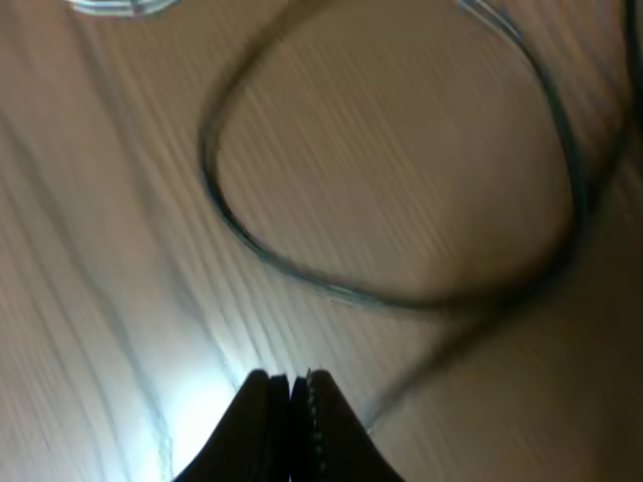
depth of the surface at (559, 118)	20.5 cm
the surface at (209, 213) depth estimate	21.7 cm
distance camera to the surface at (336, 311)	20.4 cm
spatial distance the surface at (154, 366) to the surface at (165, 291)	3.8 cm
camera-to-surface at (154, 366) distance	21.1 cm
